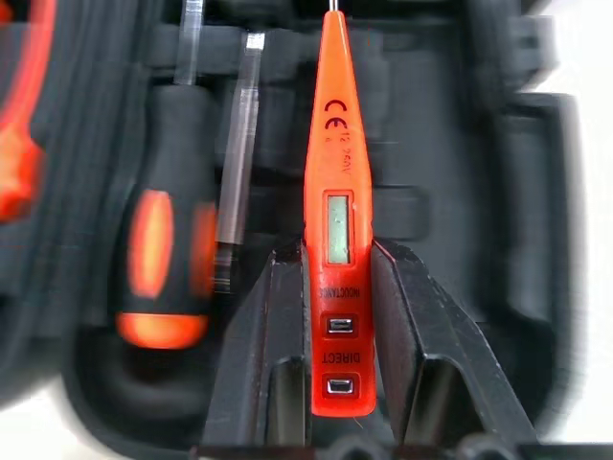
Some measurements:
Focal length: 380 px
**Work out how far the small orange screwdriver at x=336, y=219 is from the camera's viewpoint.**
Approx. 0.094 m

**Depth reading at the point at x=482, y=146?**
Approx. 0.124 m

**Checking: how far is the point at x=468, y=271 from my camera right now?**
Approx. 0.115 m

